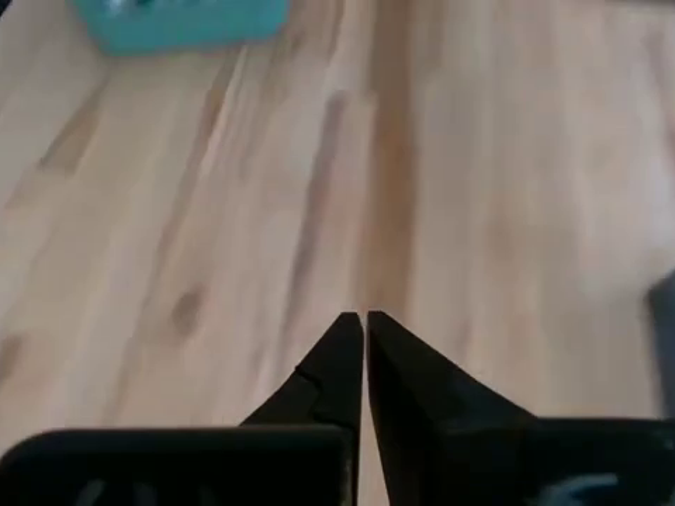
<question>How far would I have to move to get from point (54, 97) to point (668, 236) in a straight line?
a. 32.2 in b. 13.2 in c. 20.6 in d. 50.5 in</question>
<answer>c.</answer>
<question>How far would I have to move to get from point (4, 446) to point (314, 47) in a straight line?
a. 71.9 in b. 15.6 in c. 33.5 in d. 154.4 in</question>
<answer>b.</answer>
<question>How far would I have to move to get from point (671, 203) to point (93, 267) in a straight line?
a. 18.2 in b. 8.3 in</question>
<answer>a.</answer>
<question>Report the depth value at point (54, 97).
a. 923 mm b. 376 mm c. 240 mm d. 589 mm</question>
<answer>b.</answer>
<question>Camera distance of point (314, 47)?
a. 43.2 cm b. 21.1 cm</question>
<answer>a.</answer>
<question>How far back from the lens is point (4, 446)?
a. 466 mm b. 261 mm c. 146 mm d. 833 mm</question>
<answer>b.</answer>
